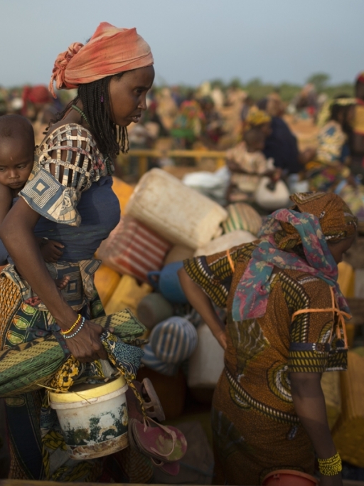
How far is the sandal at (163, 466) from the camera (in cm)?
188.8
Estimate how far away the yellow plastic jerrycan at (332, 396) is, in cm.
320.1
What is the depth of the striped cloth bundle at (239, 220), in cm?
437.9
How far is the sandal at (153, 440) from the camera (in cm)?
183.8
